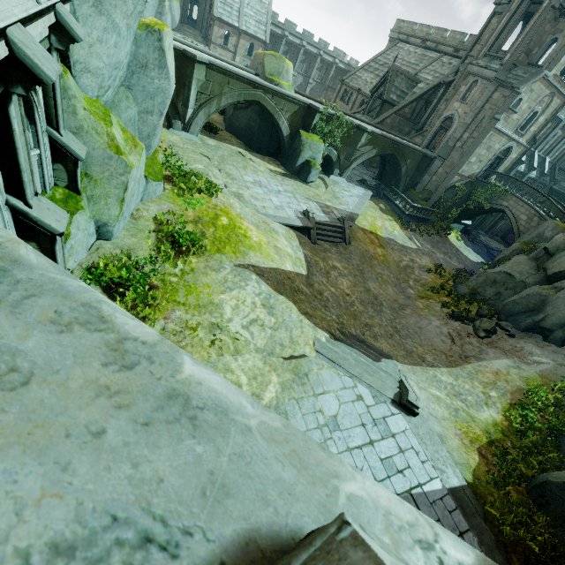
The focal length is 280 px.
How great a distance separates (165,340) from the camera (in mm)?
811

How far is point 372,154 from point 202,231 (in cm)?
2199

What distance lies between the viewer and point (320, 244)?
18.3 metres

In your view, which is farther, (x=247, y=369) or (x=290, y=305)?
(x=290, y=305)

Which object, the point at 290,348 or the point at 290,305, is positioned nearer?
the point at 290,348

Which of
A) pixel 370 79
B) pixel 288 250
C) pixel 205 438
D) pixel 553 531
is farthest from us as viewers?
pixel 370 79

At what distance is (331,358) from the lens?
10266 mm

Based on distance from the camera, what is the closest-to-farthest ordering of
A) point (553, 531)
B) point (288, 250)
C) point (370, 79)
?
point (553, 531) < point (288, 250) < point (370, 79)

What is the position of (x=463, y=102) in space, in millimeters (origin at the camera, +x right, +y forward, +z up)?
(18062, 28125, 17886)

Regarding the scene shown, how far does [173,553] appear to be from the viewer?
1.66 feet

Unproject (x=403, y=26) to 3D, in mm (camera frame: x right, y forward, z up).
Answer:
(17382, 40750, 36993)

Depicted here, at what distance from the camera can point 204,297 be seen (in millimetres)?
9367

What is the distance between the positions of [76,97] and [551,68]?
35.3 m

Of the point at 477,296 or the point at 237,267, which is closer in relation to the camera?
the point at 237,267

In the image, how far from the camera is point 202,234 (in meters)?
11.2

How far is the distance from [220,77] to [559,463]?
1037 inches

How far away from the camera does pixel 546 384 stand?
42.6ft

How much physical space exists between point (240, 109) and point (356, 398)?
23.8 m

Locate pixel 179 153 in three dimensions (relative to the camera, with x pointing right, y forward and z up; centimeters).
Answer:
(-643, 1766, 808)

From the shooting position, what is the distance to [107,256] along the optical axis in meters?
8.57

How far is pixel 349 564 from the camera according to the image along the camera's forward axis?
0.43 metres

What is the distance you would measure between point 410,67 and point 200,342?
44092 mm

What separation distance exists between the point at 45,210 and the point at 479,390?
54.3 ft
